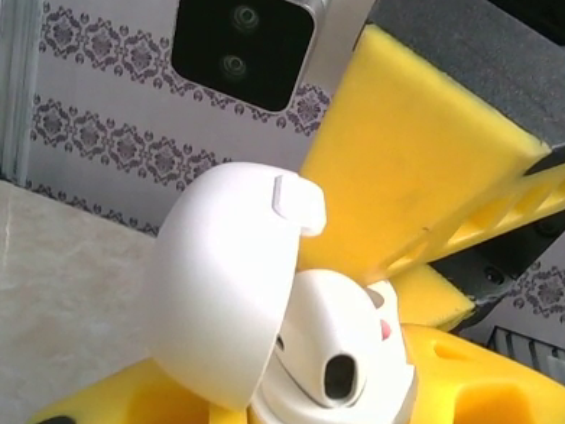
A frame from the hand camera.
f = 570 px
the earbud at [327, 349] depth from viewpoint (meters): 0.063
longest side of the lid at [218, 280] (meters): 0.029
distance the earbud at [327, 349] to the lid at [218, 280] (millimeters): 14
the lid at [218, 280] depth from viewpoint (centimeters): 6.1
